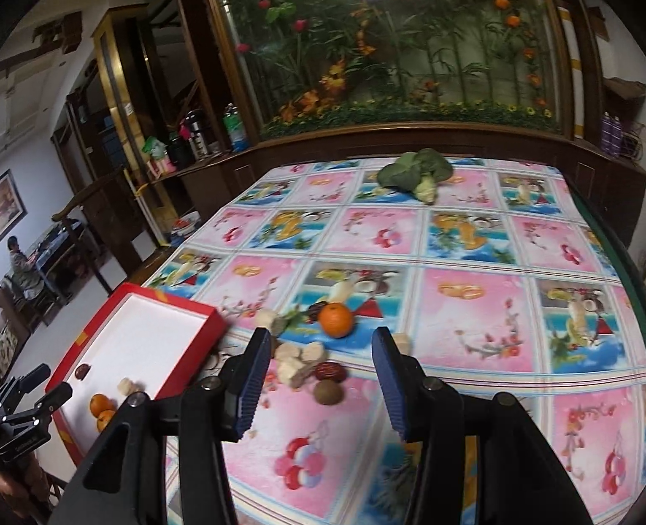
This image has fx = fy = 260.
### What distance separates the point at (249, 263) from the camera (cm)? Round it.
39

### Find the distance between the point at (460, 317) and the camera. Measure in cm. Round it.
23

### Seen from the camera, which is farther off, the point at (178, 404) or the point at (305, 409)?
point at (305, 409)

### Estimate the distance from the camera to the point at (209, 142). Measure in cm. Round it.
165

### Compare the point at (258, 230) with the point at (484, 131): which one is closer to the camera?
point at (258, 230)

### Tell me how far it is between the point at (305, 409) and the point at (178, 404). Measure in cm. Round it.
15

